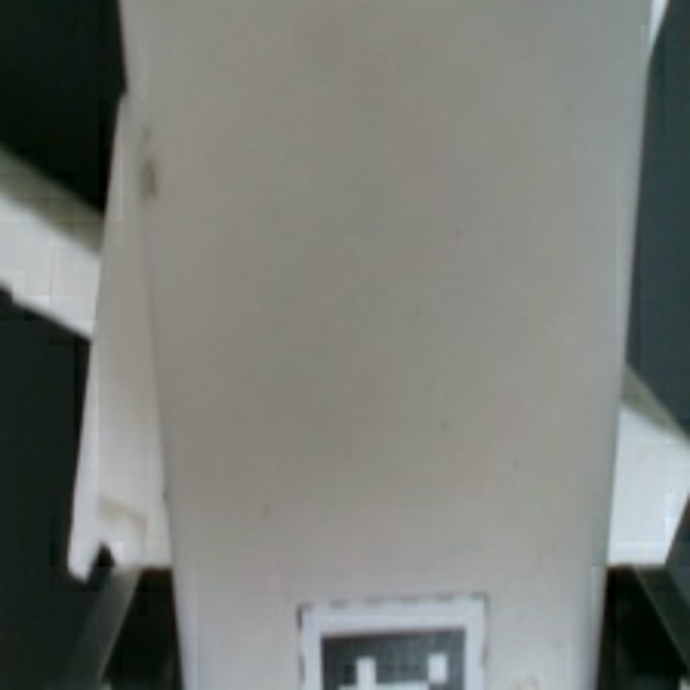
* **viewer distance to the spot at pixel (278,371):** 0.063 m
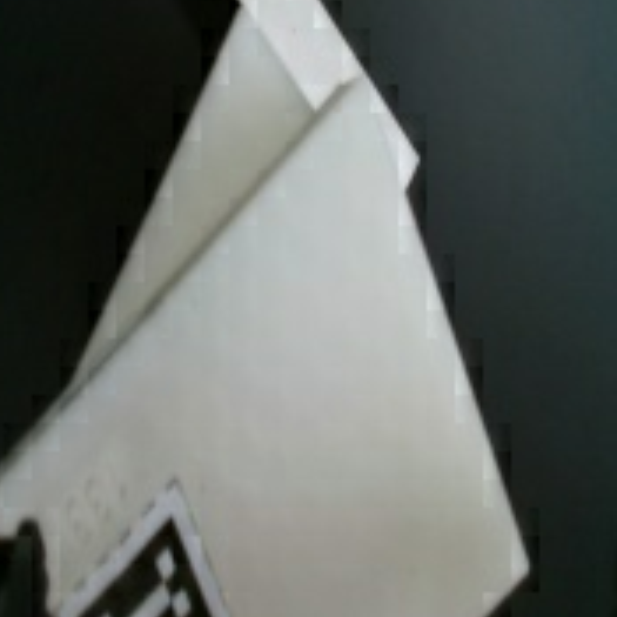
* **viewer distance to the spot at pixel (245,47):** 0.115 m
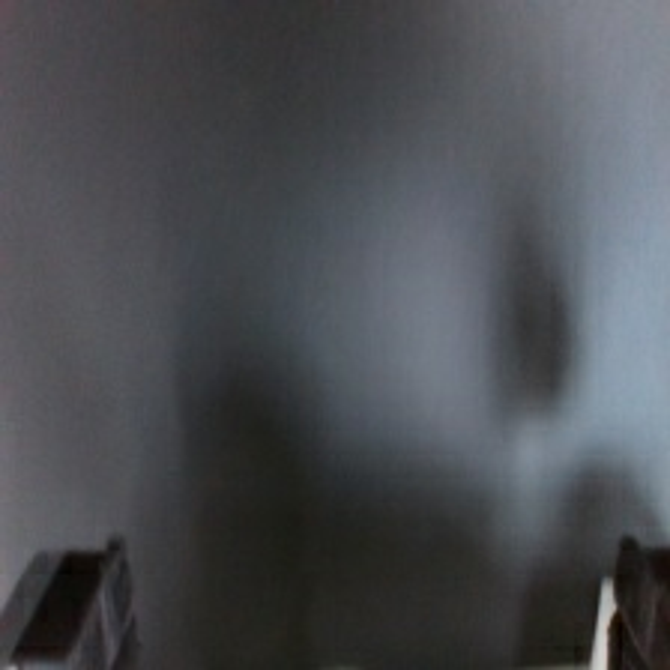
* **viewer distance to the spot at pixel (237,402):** 0.091 m
